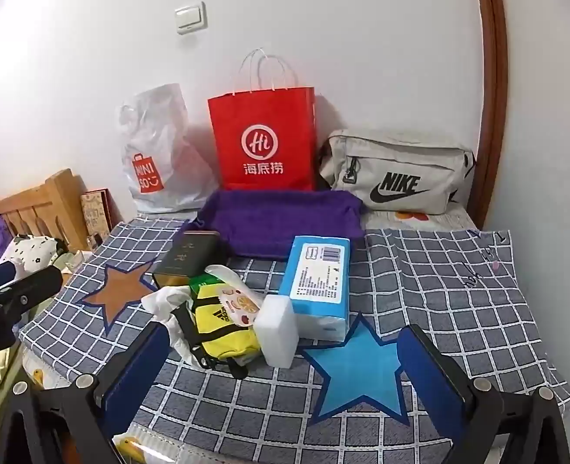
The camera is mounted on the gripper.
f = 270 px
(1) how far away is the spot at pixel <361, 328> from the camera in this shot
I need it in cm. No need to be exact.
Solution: 34
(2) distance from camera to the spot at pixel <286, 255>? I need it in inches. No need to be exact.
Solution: 18
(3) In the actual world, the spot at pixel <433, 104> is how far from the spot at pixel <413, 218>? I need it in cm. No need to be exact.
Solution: 33
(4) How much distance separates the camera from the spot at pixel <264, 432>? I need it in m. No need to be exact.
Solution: 0.23
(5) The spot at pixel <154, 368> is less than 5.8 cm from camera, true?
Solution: no
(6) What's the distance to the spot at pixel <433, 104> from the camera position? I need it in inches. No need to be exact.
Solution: 23
